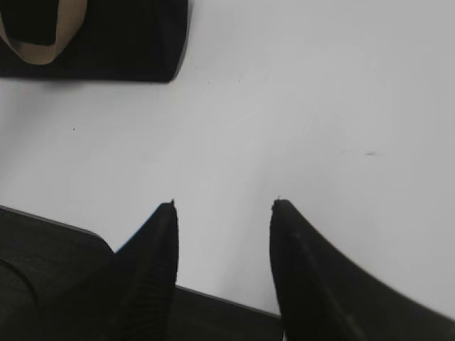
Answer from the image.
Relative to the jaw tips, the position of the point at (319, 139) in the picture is higher.
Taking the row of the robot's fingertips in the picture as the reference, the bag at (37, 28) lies above it.
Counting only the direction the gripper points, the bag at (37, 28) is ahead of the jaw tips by 293 millimetres.
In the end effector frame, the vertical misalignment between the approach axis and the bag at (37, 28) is 44 millimetres up.
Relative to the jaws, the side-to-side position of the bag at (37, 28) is 190 millimetres left.
